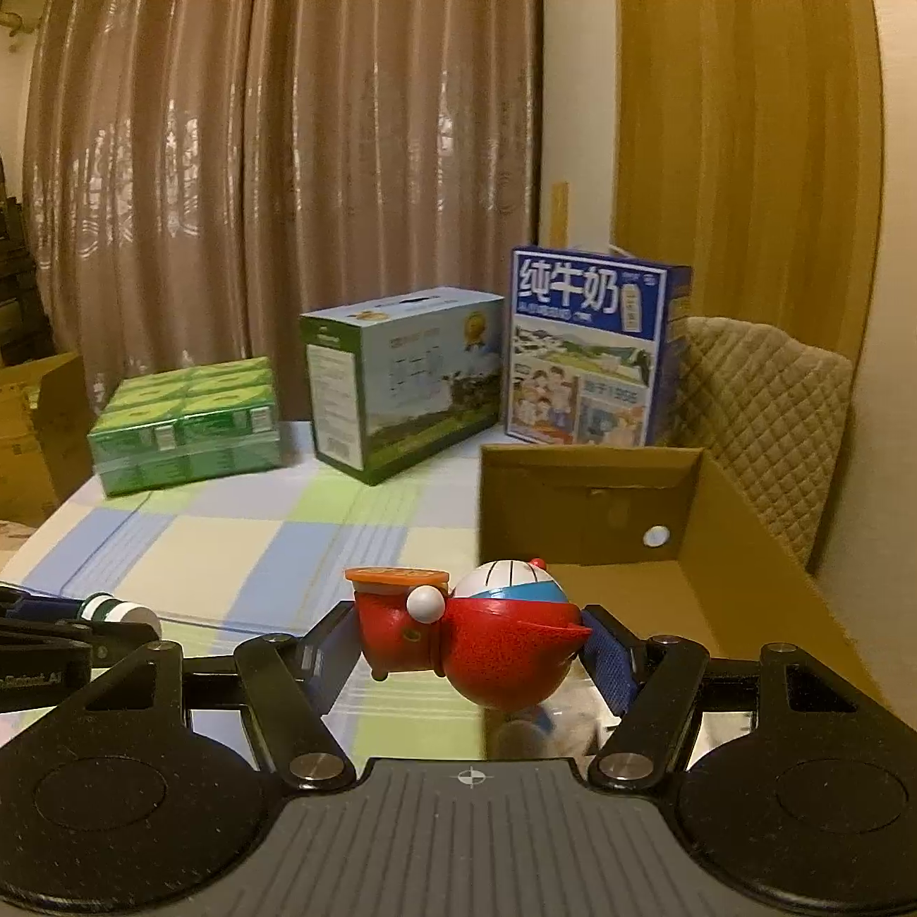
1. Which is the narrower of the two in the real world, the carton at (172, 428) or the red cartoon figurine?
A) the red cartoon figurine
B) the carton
A) the red cartoon figurine
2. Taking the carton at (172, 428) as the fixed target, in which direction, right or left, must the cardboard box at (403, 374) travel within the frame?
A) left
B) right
A) left
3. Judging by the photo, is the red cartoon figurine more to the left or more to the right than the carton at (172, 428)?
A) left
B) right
B) right
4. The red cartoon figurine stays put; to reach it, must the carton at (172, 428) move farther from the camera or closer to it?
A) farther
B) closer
B) closer
